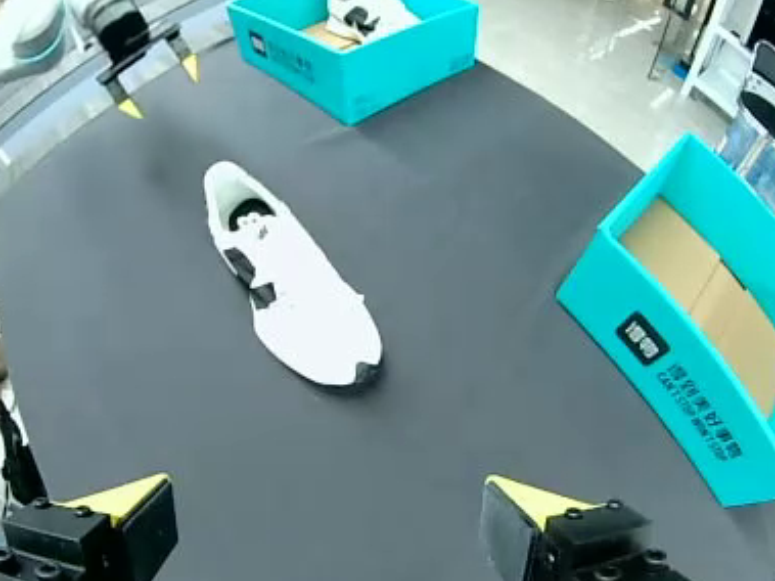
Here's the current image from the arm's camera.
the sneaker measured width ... 4 inches
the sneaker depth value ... 17 inches
